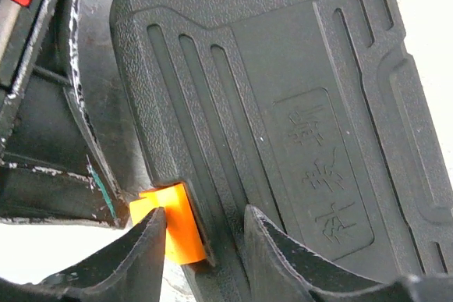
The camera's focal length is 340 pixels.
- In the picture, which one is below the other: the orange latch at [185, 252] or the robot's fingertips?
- The orange latch at [185, 252]
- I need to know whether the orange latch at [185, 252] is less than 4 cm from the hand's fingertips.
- Yes
